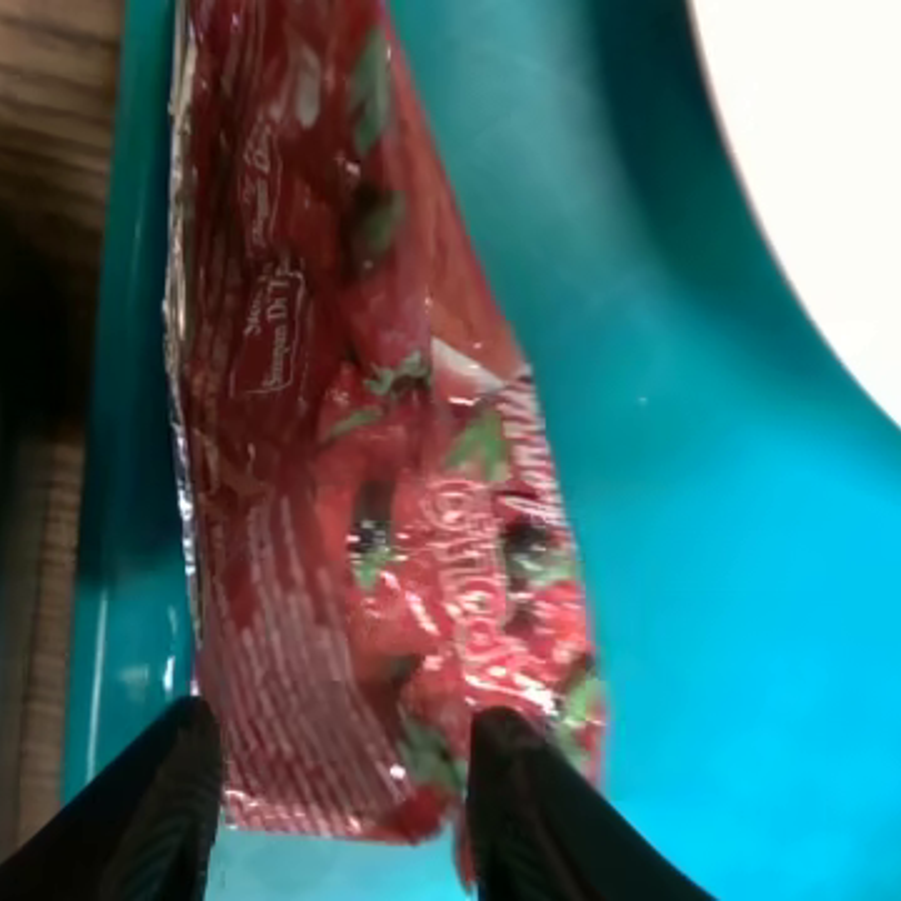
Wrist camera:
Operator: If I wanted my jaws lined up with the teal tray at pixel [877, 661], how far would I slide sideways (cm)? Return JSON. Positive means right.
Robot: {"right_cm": 8.3}
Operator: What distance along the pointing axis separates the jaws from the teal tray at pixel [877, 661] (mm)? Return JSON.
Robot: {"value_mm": 28}
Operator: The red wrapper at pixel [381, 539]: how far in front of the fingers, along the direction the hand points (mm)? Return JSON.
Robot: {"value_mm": 15}
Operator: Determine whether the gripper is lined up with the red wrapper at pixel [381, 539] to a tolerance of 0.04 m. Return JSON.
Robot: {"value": true}
